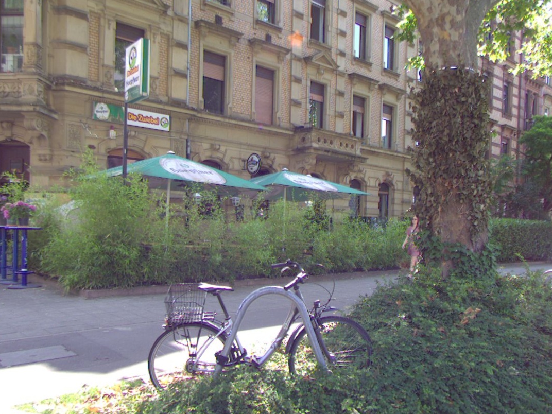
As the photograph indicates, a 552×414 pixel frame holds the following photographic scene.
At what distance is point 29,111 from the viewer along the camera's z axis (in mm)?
13367

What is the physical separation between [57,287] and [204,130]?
9.35m

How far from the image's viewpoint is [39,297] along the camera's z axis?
8633 mm

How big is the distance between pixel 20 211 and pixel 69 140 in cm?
498

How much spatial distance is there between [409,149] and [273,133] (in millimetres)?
14338

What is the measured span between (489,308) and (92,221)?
7.11m

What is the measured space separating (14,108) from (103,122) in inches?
105

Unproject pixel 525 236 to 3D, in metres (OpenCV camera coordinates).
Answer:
(10.34, 1.19, 21.94)

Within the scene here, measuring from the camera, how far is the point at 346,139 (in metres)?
21.9

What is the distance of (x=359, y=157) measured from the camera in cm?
2213

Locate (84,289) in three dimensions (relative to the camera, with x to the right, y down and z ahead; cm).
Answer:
(-347, 143, 900)

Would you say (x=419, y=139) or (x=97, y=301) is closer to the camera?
(x=419, y=139)

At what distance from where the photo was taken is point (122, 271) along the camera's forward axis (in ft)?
31.5

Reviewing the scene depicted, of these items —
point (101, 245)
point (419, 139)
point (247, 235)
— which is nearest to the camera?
point (419, 139)

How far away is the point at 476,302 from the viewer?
508cm

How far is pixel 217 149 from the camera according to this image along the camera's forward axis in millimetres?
18385

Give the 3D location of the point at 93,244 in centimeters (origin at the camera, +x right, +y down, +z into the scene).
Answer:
(-342, 68, 936)

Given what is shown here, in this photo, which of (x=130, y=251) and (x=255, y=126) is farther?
(x=255, y=126)

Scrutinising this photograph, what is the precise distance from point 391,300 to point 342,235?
8785mm

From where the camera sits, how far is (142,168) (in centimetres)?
1145

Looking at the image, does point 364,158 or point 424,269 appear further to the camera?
point 364,158

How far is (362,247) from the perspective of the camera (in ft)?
47.6

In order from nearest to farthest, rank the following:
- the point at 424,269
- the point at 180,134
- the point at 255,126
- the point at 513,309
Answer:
the point at 513,309, the point at 424,269, the point at 180,134, the point at 255,126
